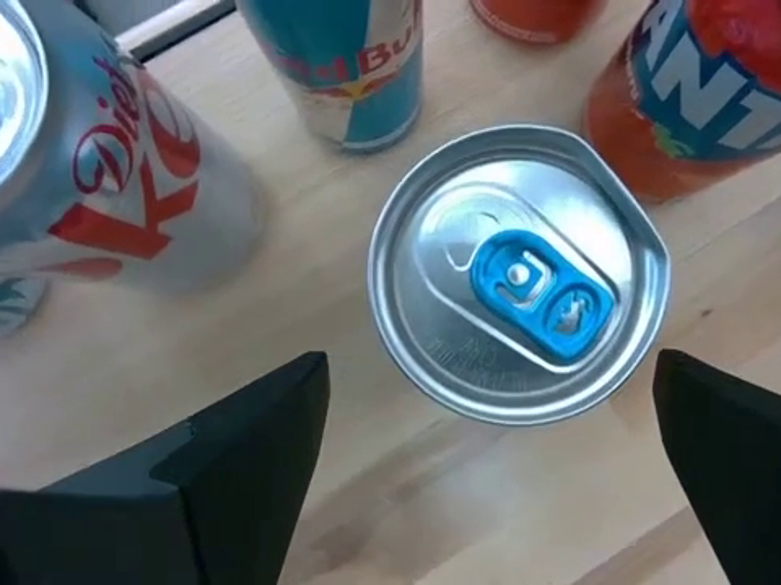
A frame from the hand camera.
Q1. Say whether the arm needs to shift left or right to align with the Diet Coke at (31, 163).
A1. left

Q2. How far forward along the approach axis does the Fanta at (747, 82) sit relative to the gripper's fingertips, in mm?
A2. 41

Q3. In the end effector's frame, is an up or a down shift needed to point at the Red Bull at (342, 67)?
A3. up

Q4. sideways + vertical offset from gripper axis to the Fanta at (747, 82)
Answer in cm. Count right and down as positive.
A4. [6.1, -5.8]

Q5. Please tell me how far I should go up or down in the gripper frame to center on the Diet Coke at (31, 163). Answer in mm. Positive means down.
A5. -43

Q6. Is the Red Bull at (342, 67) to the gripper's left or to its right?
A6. left

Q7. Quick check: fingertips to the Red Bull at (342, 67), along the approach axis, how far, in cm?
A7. 6.1

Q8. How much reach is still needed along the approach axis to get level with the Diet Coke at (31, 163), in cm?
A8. 0.6

